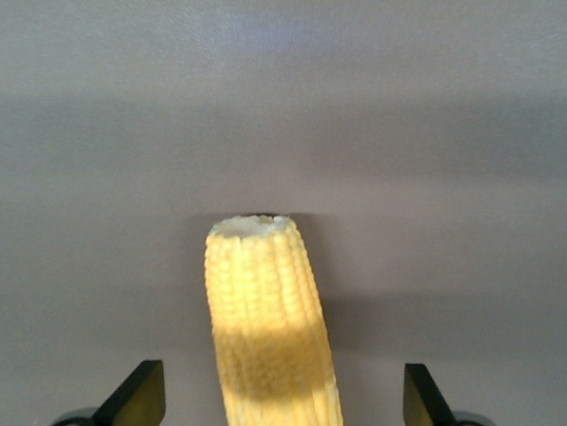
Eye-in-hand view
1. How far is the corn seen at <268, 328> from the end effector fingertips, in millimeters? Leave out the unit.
26
